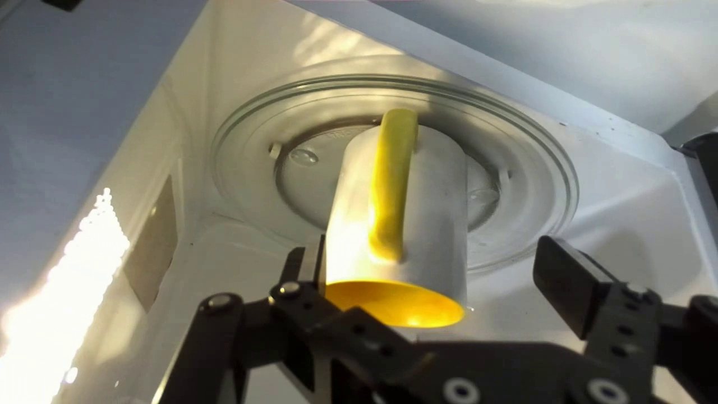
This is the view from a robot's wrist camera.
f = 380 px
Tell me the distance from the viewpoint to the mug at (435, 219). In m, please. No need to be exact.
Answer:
I'd say 0.19 m.
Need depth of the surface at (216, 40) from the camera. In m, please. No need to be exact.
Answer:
0.19 m or so.
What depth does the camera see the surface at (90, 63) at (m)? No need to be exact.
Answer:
The camera is 0.13 m from the surface at (90, 63).
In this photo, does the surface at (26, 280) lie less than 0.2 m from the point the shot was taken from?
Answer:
Yes
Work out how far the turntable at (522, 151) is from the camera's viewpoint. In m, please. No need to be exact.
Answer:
0.23 m or so.
